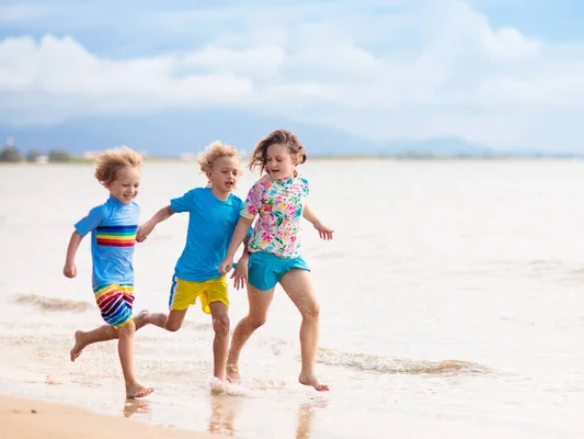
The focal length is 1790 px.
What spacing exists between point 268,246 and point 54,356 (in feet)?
12.0

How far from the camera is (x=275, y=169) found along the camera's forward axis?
11977 millimetres

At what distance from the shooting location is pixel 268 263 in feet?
39.6

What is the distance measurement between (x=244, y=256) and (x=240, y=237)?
0.23 m

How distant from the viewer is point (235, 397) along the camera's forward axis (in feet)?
39.8

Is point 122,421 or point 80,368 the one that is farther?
point 80,368

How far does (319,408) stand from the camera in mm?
11679

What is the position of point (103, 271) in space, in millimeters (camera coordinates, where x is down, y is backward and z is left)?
(334, -11499, 1209)

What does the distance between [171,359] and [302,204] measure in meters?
3.30

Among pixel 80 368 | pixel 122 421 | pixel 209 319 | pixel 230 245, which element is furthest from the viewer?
pixel 209 319

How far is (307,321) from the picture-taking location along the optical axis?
1229 cm

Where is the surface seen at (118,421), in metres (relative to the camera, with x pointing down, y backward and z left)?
(1.13, -9.97, 0.96)

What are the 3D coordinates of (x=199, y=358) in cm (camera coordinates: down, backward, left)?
(118, -1523, 78)

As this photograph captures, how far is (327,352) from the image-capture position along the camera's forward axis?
623 inches

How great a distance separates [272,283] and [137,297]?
10.3 metres

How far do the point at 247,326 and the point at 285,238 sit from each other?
36.8 inches

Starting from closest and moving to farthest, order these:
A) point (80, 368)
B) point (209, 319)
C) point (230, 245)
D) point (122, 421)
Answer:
point (122, 421), point (230, 245), point (80, 368), point (209, 319)

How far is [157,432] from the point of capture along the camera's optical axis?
9.57 m

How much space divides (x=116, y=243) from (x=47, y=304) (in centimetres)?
951

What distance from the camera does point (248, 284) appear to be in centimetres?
1228

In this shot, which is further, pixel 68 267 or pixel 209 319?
pixel 209 319

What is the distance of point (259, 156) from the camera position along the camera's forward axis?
12.2 meters

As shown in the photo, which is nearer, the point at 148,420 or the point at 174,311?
the point at 148,420
